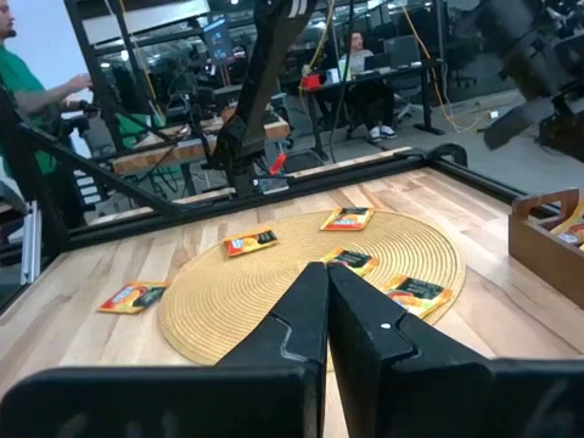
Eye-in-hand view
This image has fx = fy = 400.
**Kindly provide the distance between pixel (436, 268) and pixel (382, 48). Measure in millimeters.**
Approximately 3702 mm

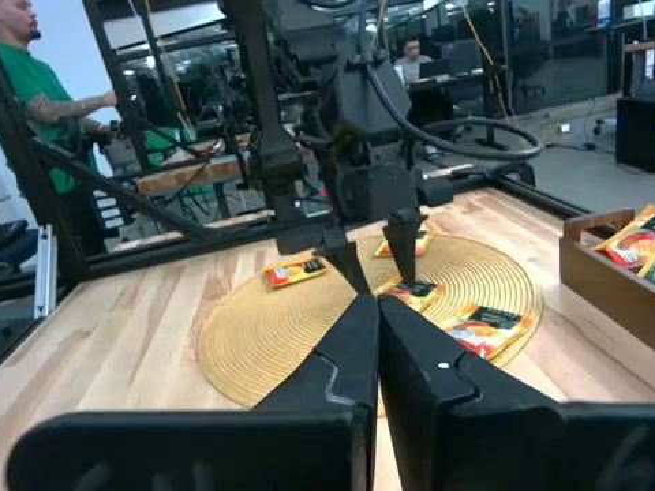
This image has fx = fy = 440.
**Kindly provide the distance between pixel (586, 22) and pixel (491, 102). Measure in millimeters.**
Approximately 1000 mm

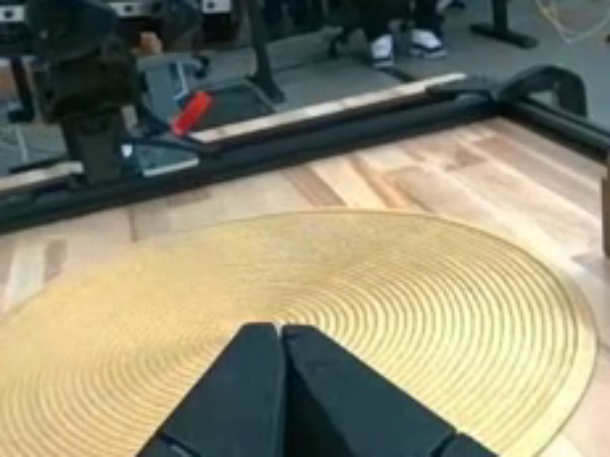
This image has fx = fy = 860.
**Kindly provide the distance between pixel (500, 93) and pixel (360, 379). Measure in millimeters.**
Approximately 749 mm

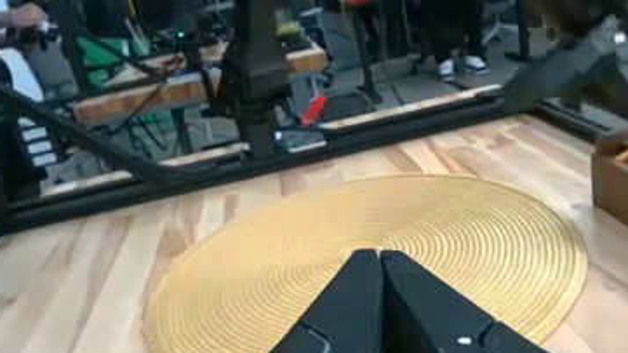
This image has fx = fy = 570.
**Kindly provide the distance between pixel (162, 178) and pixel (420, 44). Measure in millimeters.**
Approximately 3415 mm

